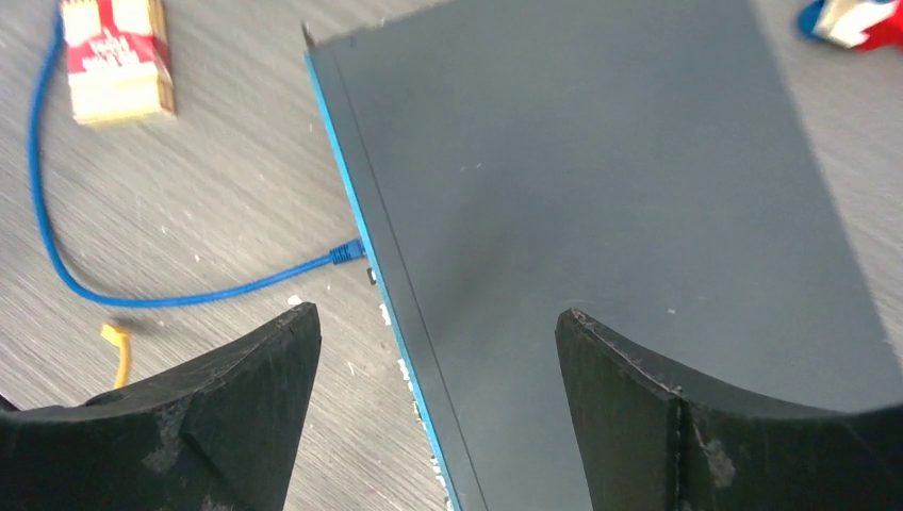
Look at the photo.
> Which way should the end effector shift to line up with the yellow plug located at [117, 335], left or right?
left
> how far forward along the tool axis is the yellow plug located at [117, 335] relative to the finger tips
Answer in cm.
8.8
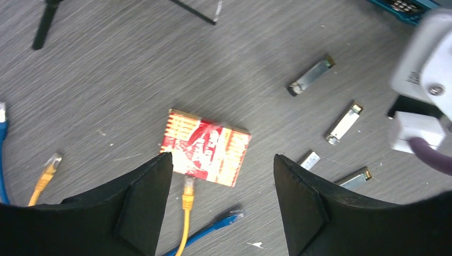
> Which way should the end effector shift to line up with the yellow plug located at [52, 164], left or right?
left
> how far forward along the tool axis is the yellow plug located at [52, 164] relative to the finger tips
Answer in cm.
5.5
